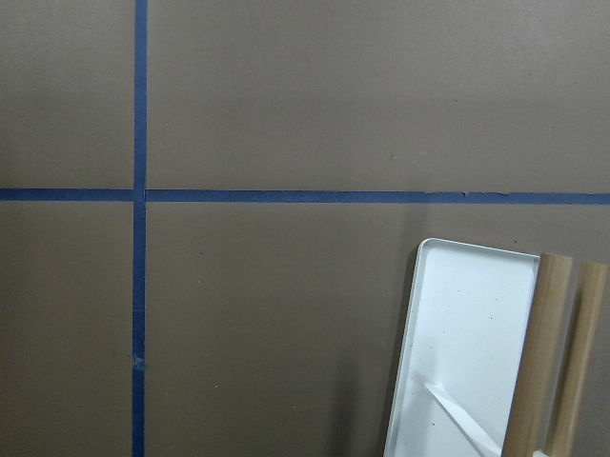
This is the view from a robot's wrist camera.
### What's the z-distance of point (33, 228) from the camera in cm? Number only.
35.4

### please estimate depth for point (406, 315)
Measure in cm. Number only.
36.4

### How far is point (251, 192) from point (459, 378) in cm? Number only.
22.9

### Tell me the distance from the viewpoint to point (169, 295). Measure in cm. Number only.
35.8

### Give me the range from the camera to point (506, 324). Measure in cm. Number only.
36.7

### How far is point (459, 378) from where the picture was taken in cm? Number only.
36.5

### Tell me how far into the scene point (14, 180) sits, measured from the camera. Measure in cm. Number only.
35.4

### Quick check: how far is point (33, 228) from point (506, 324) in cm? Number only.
39.2

